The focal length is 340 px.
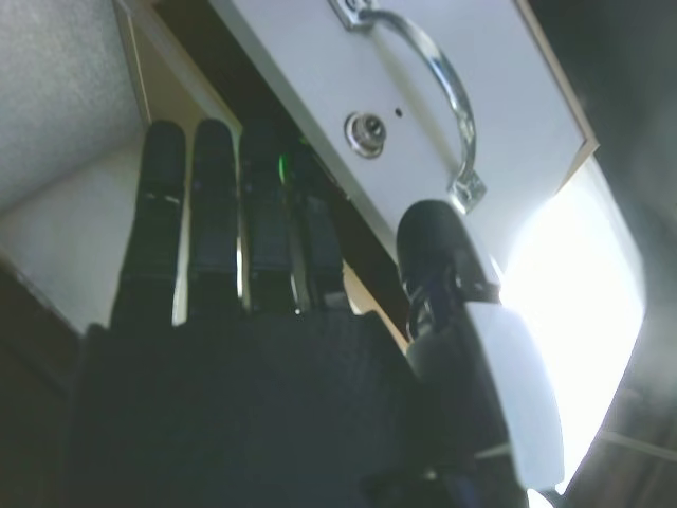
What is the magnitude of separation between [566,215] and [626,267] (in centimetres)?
20.8

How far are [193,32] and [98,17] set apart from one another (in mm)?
52

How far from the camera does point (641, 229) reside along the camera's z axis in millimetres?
685

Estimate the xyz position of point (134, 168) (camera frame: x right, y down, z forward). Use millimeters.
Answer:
(-205, -104, 329)

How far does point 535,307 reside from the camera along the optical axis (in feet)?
1.744

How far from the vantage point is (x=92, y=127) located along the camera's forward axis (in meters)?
0.254

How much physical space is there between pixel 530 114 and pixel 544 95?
0.111 feet

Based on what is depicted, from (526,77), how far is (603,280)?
0.498 meters

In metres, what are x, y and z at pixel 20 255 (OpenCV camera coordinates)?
(-0.291, -0.016, 0.292)

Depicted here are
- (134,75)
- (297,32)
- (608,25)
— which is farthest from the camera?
(608,25)

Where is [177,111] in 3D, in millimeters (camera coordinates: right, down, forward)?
(-104, -103, 210)

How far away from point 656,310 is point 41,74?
3.433 ft

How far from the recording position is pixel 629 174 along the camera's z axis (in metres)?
0.681

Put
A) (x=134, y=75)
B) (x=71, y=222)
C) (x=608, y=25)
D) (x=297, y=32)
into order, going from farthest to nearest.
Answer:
(x=608, y=25) > (x=71, y=222) > (x=134, y=75) > (x=297, y=32)

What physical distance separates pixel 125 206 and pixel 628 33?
0.844 metres

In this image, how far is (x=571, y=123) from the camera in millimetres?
304

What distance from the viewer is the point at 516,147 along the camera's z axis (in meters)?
0.262

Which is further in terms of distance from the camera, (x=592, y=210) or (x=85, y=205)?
(x=592, y=210)

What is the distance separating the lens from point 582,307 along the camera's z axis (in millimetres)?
577

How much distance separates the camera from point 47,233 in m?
0.299

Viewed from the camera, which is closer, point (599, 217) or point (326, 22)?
point (326, 22)

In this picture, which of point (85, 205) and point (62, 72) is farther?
point (85, 205)

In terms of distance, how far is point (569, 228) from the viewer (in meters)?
0.575
